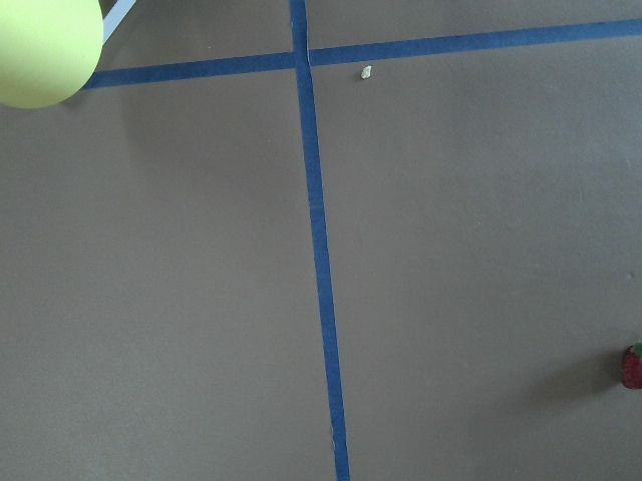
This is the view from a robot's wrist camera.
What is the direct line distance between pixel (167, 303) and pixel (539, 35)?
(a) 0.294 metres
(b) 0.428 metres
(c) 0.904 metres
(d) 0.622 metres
a
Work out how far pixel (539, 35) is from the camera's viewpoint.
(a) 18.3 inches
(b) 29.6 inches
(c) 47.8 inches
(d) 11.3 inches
d
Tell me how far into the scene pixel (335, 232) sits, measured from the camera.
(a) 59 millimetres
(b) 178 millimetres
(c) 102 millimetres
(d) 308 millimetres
d
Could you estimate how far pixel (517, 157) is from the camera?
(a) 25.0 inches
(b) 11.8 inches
b
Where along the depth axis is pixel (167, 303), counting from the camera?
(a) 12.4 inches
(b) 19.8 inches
a
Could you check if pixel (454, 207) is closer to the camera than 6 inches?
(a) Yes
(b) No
b
